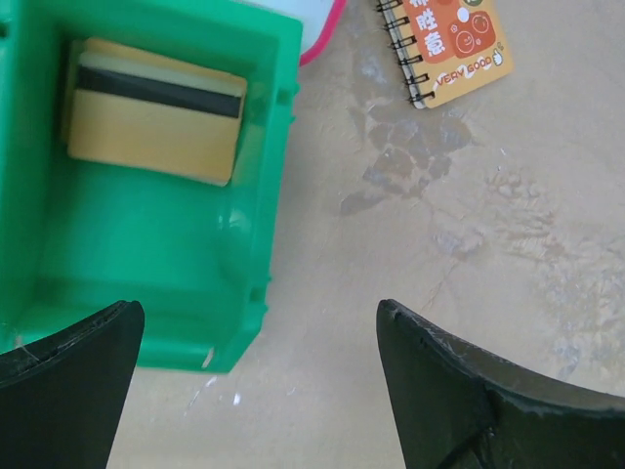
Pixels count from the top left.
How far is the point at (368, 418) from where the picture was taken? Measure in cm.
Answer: ~30.4 centimeters
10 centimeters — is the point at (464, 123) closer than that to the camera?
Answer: no
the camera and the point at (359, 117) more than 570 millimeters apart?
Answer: no
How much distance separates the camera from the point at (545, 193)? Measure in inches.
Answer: ~13.5 inches
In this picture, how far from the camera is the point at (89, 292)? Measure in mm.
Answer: ~232 millimeters
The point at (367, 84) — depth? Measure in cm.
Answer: ~28.3 centimeters
